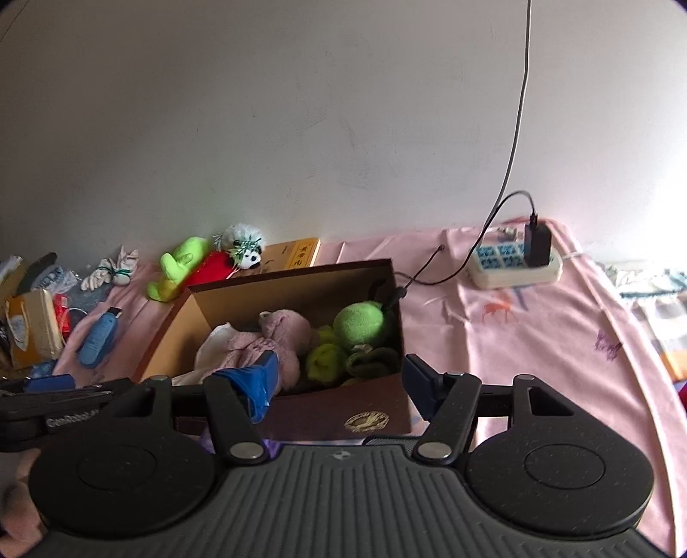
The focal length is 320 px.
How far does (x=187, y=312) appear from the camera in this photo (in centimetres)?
45.0

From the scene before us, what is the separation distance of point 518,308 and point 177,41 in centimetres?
84.3

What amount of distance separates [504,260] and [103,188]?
3.271 feet

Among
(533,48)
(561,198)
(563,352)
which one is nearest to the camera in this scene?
(563,352)

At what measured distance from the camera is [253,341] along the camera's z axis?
362 mm

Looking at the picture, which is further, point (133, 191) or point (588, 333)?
point (133, 191)

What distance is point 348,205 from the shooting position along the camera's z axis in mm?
677

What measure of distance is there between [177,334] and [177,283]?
0.264 meters

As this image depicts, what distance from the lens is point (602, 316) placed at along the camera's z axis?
36.9cm

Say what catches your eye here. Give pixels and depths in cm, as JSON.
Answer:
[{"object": "box", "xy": [292, 274], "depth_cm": 44.5}, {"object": "pink plush", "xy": [279, 338], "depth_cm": 35.5}, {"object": "power strip", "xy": [510, 262], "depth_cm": 48.4}]

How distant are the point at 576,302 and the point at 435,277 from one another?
25.5cm

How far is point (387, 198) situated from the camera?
660mm

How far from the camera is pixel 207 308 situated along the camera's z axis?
0.482 m

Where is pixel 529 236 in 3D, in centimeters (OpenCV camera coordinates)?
(28.9, -6.9, 43.5)

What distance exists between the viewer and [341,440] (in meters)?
0.322

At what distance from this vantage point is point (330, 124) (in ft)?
1.903

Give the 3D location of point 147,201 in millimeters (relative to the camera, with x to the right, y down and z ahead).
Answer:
(-515, -206, 700)

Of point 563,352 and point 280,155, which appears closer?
point 563,352
